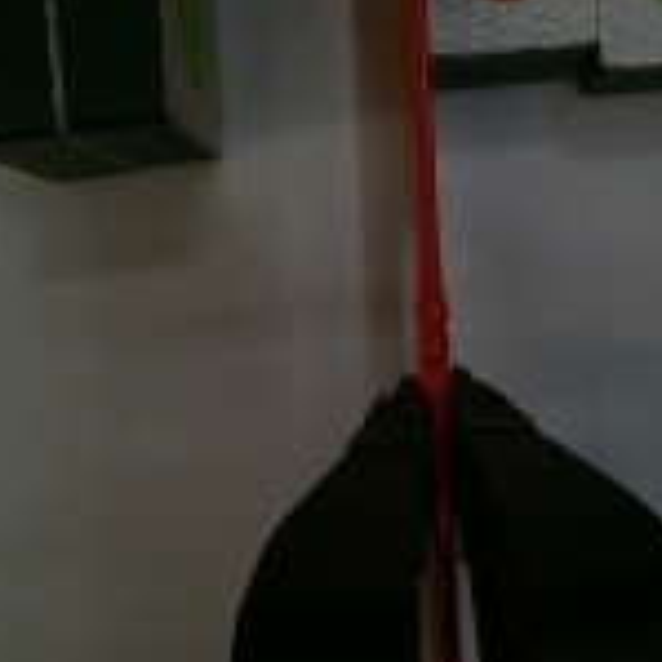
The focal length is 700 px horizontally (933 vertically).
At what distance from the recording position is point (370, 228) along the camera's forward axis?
0.17 meters

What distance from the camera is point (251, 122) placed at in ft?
0.58

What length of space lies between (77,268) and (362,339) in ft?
0.24

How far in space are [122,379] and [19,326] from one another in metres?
0.03

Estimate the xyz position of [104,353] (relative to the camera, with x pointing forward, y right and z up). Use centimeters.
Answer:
(18.4, -5.7, -0.4)

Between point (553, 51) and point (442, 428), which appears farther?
point (553, 51)

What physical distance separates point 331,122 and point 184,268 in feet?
0.15

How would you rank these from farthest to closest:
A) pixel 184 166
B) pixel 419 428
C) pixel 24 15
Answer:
pixel 184 166 > pixel 24 15 > pixel 419 428

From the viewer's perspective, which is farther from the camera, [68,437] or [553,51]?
[68,437]

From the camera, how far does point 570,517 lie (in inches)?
3.25

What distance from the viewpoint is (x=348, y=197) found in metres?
0.17

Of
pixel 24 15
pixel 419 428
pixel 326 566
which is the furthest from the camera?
pixel 24 15

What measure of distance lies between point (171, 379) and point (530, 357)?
9.1 centimetres

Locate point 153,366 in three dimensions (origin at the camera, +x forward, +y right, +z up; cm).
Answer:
(18.2, -4.5, -0.7)

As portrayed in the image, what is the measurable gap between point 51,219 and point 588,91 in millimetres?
136

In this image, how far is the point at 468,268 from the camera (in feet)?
0.56

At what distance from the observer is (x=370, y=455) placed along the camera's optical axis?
0.10m

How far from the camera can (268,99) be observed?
17.7cm

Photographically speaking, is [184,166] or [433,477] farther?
[184,166]

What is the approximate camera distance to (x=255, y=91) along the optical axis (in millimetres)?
177

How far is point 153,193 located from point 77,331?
33mm

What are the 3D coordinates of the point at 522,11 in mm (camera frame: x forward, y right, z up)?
(148, 42, 52)

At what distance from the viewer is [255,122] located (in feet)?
0.58
